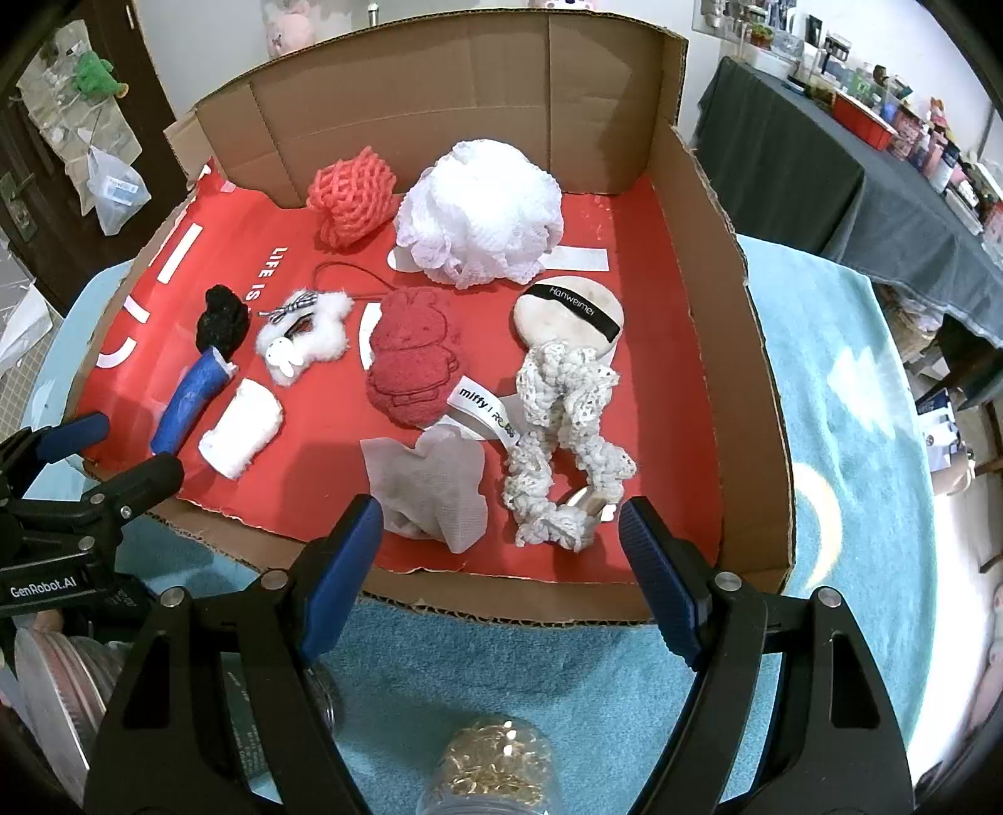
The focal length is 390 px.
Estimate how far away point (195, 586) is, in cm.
13.9
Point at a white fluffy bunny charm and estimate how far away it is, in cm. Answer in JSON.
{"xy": [308, 338], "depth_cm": 17.9}
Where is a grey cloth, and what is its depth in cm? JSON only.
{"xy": [433, 483], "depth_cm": 13.6}
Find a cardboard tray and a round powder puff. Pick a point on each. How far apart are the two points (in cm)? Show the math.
Cardboard tray: pixel (740, 350), depth ≈ 11.1 cm
Round powder puff: pixel (567, 313), depth ≈ 18.2 cm
Gap in the image plane ≈ 5.4 cm
Depth gap = 18.2 − 11.1 = 7.1 cm
Distance = √(gap in the image plane² + depth gap²) = √(5.4² + 7.1²) = 8.9 cm
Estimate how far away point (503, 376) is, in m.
0.18
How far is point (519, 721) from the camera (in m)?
0.11
